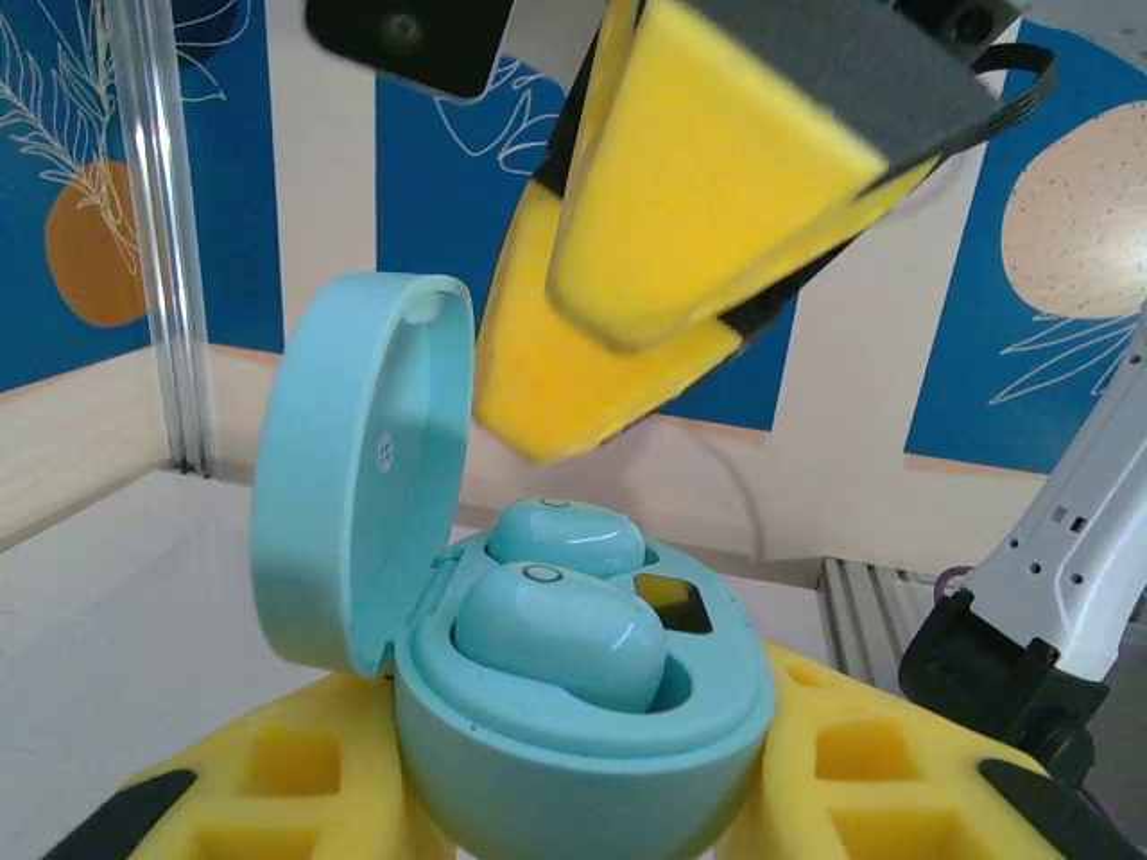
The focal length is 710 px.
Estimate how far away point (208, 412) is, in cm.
82.5
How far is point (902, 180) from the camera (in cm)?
9.4
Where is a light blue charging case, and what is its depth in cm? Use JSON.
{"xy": [527, 771], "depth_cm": 5.8}
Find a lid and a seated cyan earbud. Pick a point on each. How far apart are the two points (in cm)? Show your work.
Lid: pixel (377, 466), depth ≈ 8.4 cm
Seated cyan earbud: pixel (540, 622), depth ≈ 6.6 cm
Difference across the image ≈ 2.5 cm
Depth difference = 8.4 − 6.6 = 1.8 cm
Distance = √(difference across the image² + depth difference²) = √(2.5² + 1.8²) = 3.1 cm
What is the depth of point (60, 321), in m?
0.66
